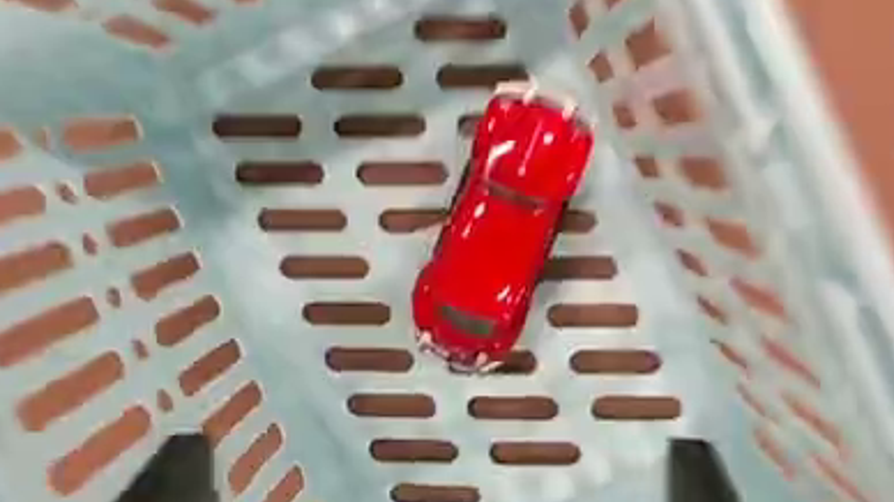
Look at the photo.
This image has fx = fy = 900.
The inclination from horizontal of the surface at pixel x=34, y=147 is 84°.
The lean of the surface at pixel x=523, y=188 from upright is 89°.
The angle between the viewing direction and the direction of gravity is 10°.
